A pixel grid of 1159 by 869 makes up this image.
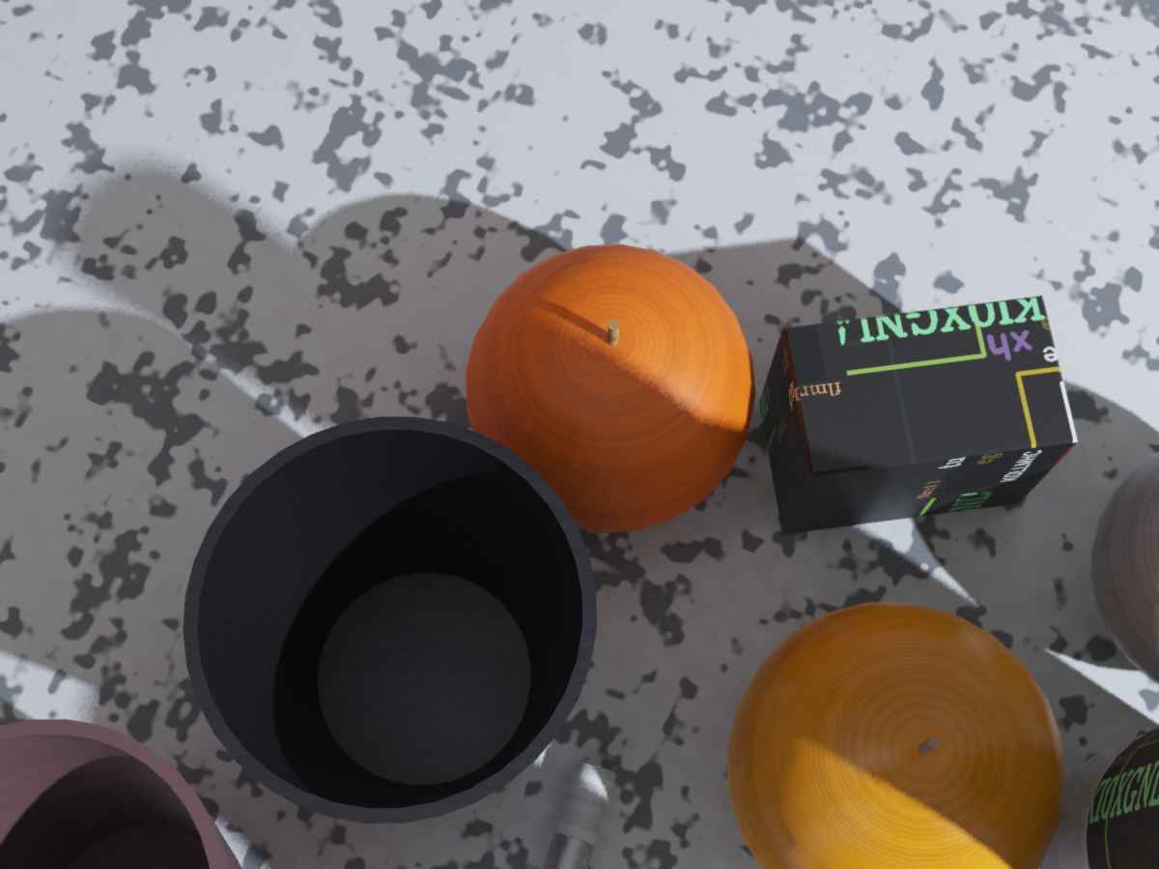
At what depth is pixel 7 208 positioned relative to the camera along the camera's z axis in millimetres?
463

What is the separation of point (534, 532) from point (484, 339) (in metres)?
0.06

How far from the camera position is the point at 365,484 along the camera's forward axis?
37.6cm

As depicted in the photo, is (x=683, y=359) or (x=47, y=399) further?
(x=47, y=399)

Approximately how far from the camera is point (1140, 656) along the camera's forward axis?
390mm

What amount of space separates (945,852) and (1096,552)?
9.4cm

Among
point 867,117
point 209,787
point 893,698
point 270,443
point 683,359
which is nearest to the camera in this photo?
point 893,698

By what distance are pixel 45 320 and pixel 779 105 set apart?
21.5cm

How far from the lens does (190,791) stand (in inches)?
12.86

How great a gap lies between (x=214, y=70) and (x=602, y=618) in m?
0.20

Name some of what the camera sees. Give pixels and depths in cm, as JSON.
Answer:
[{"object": "box", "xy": [914, 413], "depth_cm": 38.6}]

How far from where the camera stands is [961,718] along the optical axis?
1.149 feet

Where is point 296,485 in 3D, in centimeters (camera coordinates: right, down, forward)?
(-6.2, 1.1, 36.2)

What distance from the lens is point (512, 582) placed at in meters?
0.41

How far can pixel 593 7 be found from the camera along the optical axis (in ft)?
1.58

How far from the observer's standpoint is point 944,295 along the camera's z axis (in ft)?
1.49

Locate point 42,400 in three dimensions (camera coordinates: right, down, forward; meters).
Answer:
(-0.145, -0.009, 0.445)

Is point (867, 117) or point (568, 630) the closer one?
point (568, 630)
